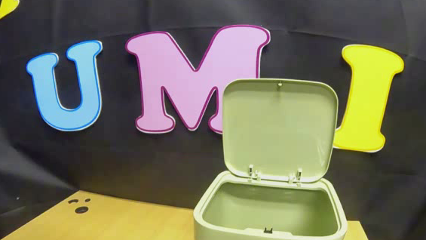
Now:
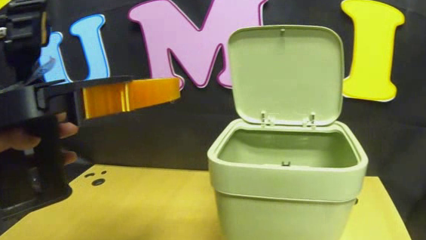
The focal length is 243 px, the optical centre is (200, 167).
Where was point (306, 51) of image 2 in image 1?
[300, 107]
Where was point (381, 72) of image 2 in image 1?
[372, 123]
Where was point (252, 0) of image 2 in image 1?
[252, 42]
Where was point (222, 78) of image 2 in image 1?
[213, 122]
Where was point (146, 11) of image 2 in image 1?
[144, 44]
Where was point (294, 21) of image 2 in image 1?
[292, 70]
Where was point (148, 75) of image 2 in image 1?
[139, 111]
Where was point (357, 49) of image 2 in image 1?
[351, 98]
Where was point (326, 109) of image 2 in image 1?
[314, 167]
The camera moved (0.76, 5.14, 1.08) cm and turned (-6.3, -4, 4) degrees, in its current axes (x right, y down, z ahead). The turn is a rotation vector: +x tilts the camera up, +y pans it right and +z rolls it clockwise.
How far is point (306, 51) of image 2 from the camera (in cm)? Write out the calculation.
In image 1: (300, 107)
Lens distortion: too large to triangulate
Estimated depth ~ 32.3 cm
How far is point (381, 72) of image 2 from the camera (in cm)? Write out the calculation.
In image 1: (372, 123)
Lens distortion: too large to triangulate
Estimated depth ~ 42.1 cm
